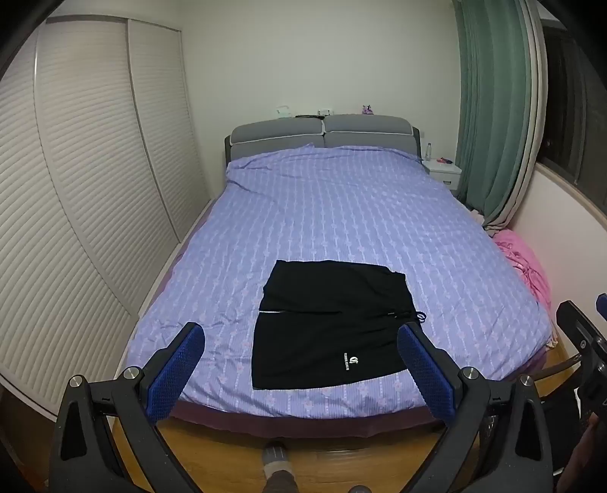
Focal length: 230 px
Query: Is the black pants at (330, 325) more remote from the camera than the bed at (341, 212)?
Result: no
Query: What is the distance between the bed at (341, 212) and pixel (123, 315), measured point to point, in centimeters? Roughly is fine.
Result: Roughly 148 cm in a straight line.
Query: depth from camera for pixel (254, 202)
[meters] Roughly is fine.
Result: I'd estimate 1.37 m.
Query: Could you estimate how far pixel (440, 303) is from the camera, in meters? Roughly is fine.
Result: I'd say 0.70 m.
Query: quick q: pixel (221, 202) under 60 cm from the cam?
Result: no
